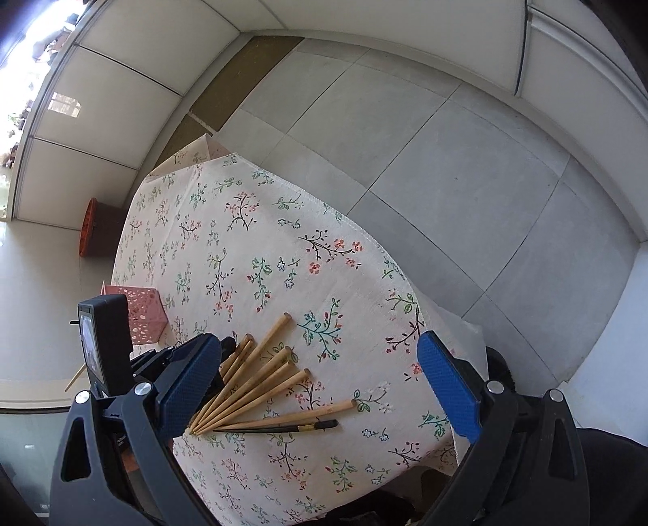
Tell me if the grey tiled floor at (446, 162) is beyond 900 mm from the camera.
no
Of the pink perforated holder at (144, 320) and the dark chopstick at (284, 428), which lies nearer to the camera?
The dark chopstick.
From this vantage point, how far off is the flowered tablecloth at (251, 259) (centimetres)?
Its depth is about 25.4 cm.
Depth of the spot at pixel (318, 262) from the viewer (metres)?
Looks like 0.220 m.
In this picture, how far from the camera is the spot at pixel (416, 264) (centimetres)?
It's about 42.9 cm away.
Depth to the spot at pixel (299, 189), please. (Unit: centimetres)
27.6 cm or so.
